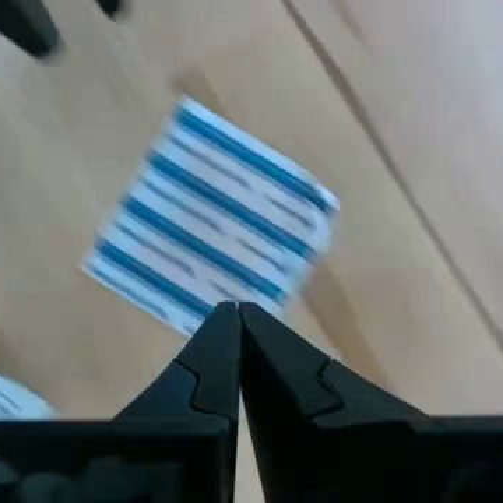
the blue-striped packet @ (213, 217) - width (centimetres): 6.1
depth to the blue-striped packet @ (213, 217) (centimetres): 14.2
